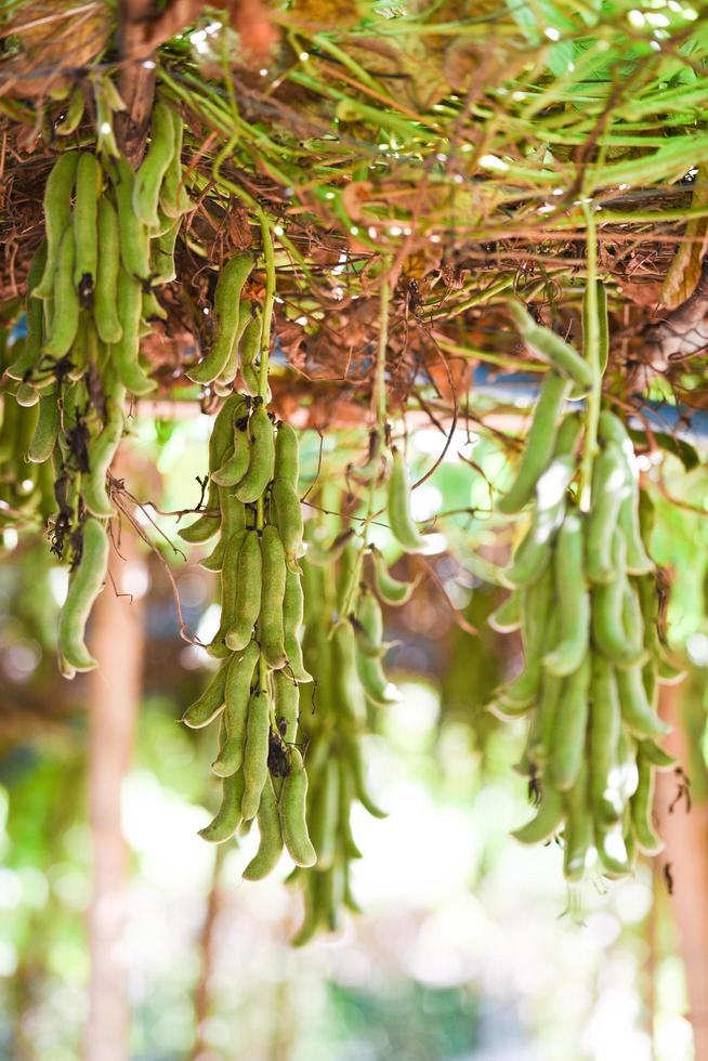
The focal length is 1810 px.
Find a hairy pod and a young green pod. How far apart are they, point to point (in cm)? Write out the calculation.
Hairy pod: at (82, 597), depth: about 105.2 cm
Young green pod: at (569, 601), depth: about 98.9 cm
Gap in the image plane: about 27.6 cm
Depth gap = 105.2 - 98.9 = 6.3 cm
Distance = sqrt(gap in the image plane^2 + depth gap^2) = sqrt(27.6^2 + 6.3^2) = 28.3 cm
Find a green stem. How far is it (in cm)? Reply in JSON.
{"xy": [590, 356], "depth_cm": 105.9}
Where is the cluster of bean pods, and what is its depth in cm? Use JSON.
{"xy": [586, 639], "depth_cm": 99.3}
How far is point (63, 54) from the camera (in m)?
1.060
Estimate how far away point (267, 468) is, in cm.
118.5
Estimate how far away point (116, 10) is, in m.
1.053
